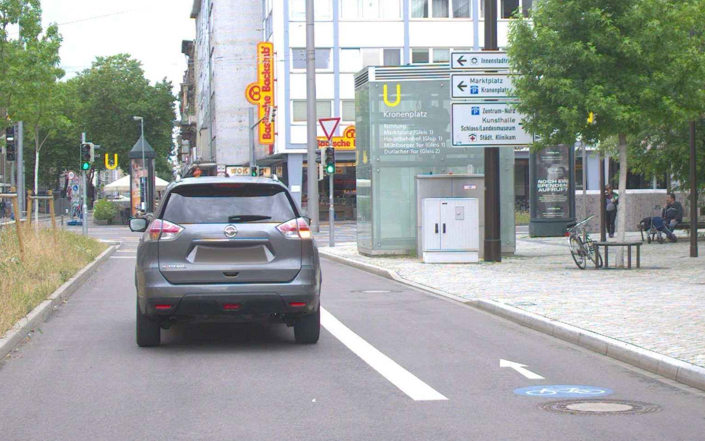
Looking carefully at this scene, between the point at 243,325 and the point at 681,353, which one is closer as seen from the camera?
the point at 681,353

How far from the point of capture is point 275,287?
1436cm

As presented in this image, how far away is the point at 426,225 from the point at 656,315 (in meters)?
17.9

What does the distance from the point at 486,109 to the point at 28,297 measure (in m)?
16.0

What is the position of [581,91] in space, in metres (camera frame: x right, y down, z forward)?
(4.17, -2.33, 28.37)

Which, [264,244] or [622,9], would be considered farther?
[622,9]

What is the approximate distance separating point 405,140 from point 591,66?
312 inches

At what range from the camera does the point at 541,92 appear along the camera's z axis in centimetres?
2969

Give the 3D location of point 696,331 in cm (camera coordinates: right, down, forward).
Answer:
(354, 114, 1608)

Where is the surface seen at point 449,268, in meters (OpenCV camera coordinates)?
(1.92, 0.95, 30.94)

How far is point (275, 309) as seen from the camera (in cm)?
1442

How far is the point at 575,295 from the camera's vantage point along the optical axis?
22827 millimetres

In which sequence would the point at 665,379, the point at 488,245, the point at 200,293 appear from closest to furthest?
the point at 665,379 → the point at 200,293 → the point at 488,245

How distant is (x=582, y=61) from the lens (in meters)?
28.5

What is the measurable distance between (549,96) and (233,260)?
52.2 feet

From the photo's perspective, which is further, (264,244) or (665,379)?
(264,244)

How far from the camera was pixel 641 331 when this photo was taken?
1617 cm

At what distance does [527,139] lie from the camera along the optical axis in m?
33.0

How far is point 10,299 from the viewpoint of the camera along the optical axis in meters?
17.6

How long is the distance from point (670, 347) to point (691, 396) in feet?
7.64

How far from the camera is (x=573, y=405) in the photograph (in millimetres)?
11326

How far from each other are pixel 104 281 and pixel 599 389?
56.0 ft

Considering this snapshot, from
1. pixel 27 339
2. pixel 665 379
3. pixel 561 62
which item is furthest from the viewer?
pixel 561 62
